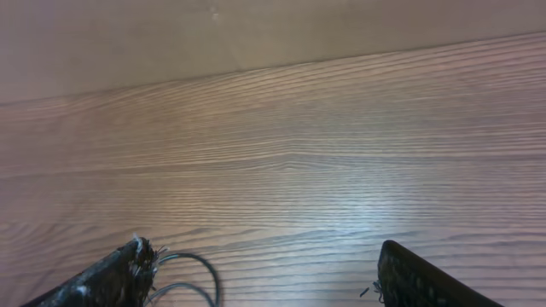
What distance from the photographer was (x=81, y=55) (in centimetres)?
45.3

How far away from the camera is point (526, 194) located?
29.9 cm

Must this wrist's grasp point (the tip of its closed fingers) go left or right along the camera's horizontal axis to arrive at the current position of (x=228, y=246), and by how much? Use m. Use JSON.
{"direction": "left", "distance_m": 0.055}

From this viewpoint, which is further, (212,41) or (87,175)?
(87,175)

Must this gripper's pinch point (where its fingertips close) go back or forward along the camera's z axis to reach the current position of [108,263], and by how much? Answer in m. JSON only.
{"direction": "back", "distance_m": 0.024}

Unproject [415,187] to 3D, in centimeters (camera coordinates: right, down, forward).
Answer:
(17.4, 4.2, 33.1)

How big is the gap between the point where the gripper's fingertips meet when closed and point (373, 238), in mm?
265

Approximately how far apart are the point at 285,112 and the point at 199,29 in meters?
0.171

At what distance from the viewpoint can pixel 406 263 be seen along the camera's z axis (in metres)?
0.077

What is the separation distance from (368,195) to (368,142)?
0.233 feet

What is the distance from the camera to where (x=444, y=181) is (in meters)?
0.324

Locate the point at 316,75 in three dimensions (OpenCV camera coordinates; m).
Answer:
(0.070, -0.118, 0.426)

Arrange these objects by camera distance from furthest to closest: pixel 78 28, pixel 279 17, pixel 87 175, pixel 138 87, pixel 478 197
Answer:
pixel 138 87, pixel 87 175, pixel 78 28, pixel 279 17, pixel 478 197

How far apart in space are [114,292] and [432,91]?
0.412 m

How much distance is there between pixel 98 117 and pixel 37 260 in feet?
0.837

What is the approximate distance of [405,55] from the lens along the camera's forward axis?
1.309 ft

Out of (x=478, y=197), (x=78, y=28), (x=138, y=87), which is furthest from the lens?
(x=138, y=87)

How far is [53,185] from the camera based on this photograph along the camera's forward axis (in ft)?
1.585

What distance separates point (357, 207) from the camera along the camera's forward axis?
0.339 meters

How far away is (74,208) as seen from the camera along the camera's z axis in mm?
452

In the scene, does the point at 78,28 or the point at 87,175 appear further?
the point at 87,175

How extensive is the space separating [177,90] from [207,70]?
68 mm

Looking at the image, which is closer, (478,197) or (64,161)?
(478,197)

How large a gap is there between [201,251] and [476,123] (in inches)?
15.23

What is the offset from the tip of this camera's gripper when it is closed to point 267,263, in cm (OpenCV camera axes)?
(-0.4, 10.3, 24.7)

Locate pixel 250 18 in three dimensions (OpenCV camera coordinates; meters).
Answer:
(-0.027, -0.180, 0.370)

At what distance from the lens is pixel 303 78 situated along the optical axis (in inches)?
16.93
